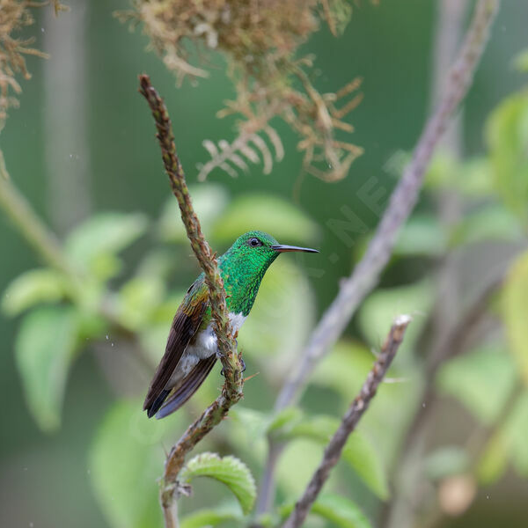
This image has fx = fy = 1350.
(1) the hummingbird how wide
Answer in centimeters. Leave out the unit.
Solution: 2.7
